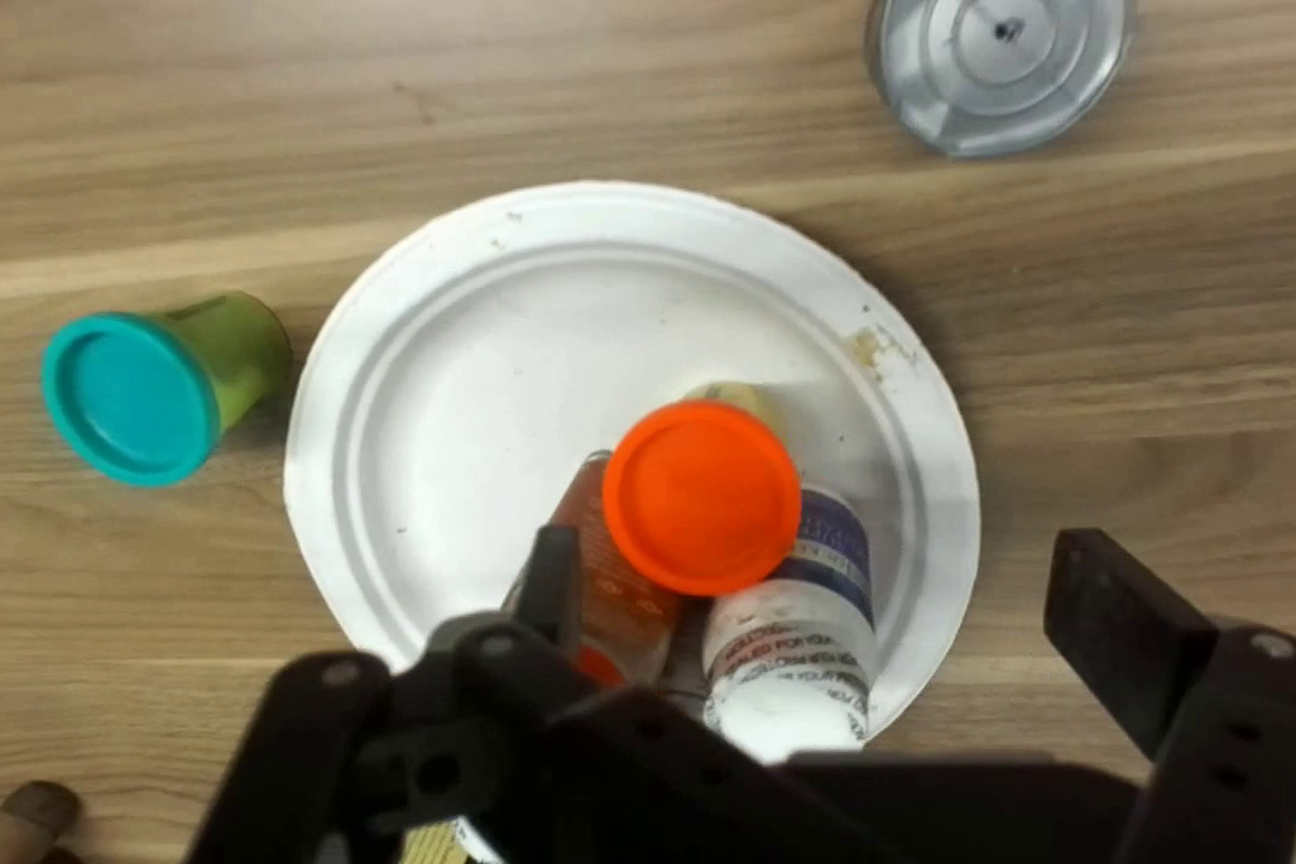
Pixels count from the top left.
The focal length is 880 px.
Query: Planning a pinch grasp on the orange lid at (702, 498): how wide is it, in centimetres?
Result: 5.1 cm
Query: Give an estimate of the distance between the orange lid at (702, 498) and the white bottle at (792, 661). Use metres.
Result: 0.046 m
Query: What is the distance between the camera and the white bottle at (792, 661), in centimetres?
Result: 20.4 cm
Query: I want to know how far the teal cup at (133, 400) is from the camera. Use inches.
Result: 9.9 in
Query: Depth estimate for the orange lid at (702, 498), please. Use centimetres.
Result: 22.4 cm
